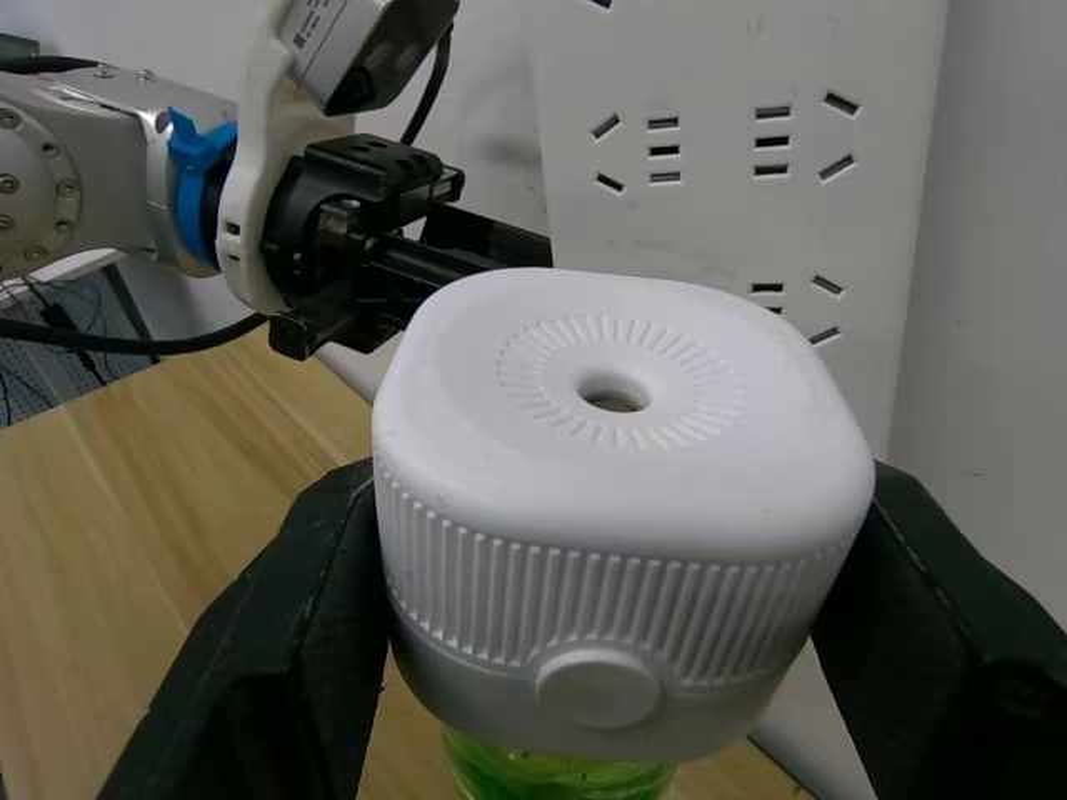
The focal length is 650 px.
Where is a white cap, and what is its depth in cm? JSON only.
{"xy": [624, 470], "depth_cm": 6.4}
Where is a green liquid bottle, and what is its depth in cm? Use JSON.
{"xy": [490, 774], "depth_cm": 9.3}
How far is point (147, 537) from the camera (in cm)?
41.3
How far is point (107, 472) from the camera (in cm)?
45.7
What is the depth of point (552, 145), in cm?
15.3
